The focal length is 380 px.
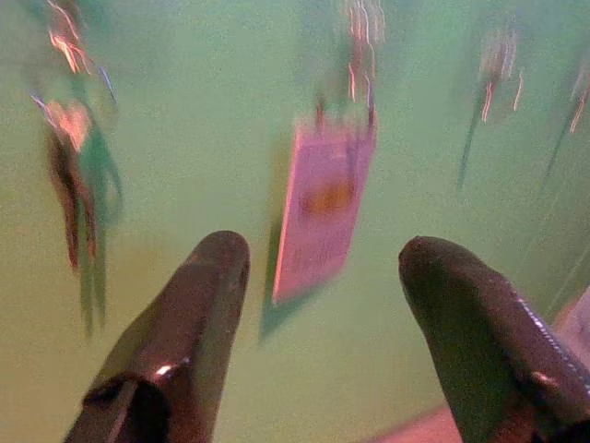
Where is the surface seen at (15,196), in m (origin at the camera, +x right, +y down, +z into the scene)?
(-0.094, -0.008, 0.124)

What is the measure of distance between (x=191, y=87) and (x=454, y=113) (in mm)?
148

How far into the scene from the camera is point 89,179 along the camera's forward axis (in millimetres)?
134

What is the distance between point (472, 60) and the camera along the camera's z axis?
200 mm

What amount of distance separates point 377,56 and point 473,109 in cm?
8.2

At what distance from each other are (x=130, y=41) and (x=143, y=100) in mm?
19

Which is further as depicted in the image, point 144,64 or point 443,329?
point 144,64

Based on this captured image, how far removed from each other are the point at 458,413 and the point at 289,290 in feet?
0.47

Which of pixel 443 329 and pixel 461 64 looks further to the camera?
pixel 461 64

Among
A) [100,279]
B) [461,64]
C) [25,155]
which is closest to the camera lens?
[25,155]

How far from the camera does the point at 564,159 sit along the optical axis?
0.971 feet

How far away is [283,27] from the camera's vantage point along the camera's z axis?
14.5cm

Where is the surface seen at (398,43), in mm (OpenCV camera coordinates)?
(46, -82, 172)

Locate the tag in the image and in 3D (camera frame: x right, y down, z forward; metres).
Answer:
[323, 208], at (0.013, -0.007, 0.192)

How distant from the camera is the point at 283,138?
166 mm

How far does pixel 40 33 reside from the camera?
0.11 meters

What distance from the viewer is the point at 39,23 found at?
107 mm

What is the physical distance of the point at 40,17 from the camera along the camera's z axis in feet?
0.35
